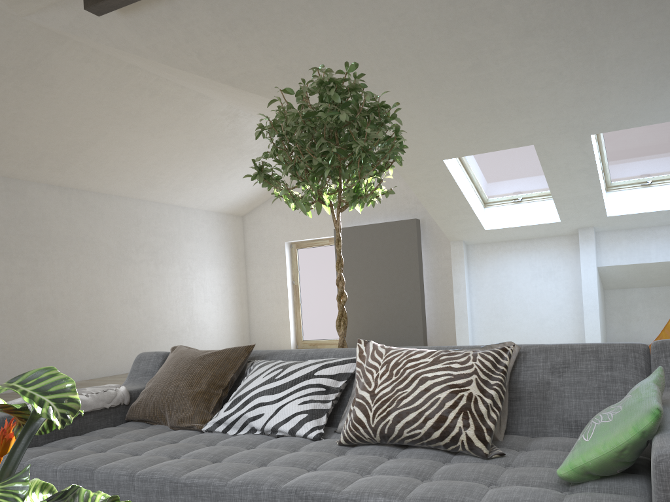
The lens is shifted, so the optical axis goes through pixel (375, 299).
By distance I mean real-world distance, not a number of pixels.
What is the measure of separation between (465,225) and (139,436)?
261 inches

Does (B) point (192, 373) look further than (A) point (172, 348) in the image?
No

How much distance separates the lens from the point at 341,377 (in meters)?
2.20

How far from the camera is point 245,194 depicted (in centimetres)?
1086

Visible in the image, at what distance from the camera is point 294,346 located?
450 inches

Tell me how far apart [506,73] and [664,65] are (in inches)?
53.2

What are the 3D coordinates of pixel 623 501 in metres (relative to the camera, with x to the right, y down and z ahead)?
(0.53, 0.43, 1.24)

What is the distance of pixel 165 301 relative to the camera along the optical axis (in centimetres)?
980

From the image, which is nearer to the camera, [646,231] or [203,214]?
[646,231]

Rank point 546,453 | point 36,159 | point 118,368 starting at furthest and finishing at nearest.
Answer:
point 118,368
point 36,159
point 546,453

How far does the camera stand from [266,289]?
1158cm

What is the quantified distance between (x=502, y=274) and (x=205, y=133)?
4.81 meters

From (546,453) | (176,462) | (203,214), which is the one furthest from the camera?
(203,214)

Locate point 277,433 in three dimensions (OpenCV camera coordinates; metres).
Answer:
(-0.35, 0.48, 2.08)

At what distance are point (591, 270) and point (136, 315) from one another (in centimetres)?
692

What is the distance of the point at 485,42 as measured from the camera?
199 inches

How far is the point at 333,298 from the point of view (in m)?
11.2

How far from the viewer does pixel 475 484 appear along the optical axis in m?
1.42

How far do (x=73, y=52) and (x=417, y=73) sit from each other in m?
3.57

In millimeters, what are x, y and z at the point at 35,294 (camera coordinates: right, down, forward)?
(-4539, -62, 7762)

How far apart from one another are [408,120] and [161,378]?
4.52 metres

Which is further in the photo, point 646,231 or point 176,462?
point 646,231

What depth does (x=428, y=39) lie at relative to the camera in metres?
5.10
